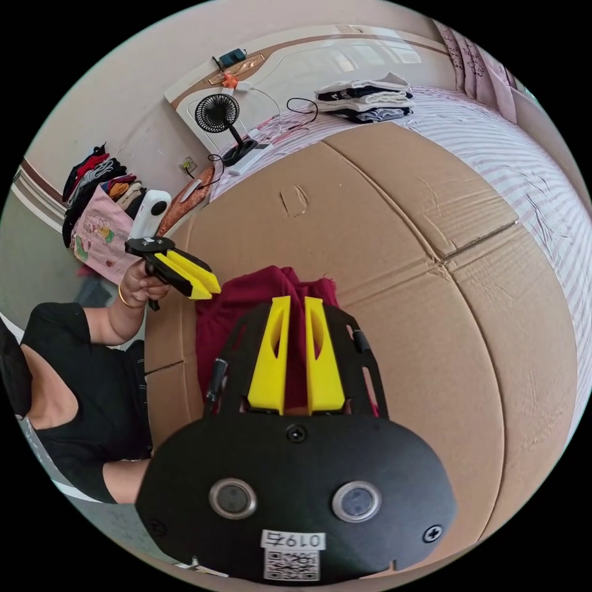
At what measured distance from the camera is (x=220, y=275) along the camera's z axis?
352 mm

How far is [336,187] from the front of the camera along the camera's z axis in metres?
0.315

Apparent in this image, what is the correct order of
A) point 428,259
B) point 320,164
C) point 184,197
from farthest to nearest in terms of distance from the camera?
point 184,197, point 320,164, point 428,259

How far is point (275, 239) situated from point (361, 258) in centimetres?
16.8

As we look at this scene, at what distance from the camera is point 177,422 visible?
28.9 centimetres

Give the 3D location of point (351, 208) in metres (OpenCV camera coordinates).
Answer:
(0.100, -0.169, 0.281)

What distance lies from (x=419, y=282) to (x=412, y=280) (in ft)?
0.035

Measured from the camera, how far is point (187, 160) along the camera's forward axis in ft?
2.994

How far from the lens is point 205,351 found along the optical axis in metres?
0.277

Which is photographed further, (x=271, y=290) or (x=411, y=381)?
(x=271, y=290)

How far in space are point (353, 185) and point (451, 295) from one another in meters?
0.275

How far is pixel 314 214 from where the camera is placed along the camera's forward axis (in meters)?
0.309

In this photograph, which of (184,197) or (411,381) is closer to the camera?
(411,381)

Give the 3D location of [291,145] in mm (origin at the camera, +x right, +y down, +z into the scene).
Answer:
(-18, -583, 497)

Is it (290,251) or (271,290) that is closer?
(271,290)

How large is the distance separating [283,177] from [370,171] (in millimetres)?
227

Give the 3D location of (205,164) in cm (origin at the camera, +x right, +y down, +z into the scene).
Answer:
(-69.2, -104.0, 96.9)

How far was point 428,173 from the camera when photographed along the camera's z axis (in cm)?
24.0

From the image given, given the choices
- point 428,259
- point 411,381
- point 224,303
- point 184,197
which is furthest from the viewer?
point 184,197

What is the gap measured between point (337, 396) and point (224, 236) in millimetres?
447

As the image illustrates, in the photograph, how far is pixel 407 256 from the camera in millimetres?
216

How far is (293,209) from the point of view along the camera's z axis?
336 millimetres

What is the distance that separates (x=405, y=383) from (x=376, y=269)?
0.154 meters
